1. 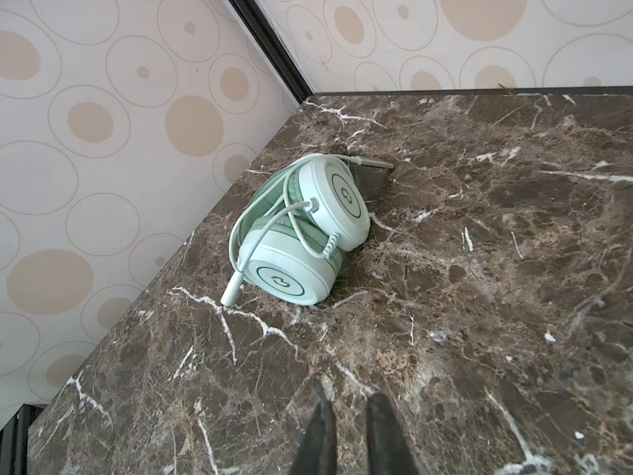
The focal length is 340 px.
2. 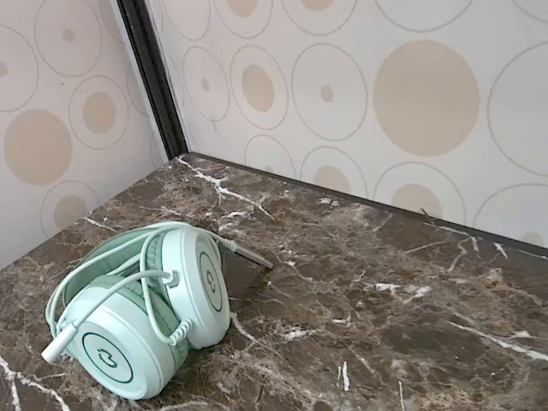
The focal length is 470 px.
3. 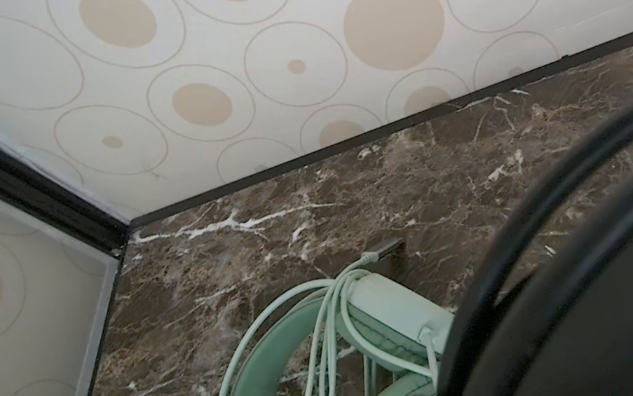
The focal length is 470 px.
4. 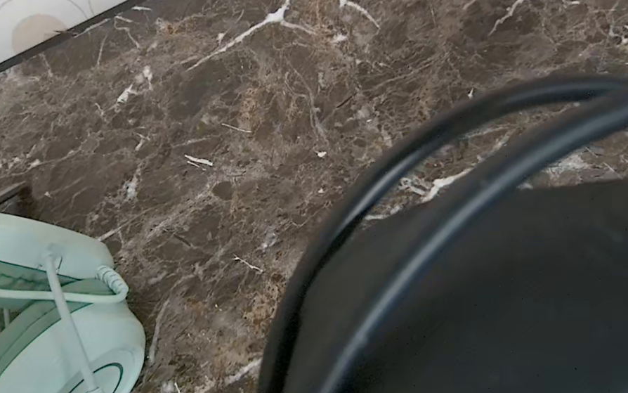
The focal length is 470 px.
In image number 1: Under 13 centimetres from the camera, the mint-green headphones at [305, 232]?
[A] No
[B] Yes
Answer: A
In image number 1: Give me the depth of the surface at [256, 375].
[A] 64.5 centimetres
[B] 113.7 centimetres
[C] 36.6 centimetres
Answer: C
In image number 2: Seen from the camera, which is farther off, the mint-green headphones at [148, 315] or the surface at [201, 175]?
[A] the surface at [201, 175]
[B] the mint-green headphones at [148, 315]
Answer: A
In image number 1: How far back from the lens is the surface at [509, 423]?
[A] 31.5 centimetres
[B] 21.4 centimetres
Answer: B
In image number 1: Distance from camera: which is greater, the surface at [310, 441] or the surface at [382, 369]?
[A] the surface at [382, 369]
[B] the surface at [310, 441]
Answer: A
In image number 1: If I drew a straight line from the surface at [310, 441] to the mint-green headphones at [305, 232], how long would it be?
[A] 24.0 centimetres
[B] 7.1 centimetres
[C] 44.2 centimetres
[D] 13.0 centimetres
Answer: A
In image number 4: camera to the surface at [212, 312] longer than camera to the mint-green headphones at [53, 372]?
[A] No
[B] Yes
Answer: B
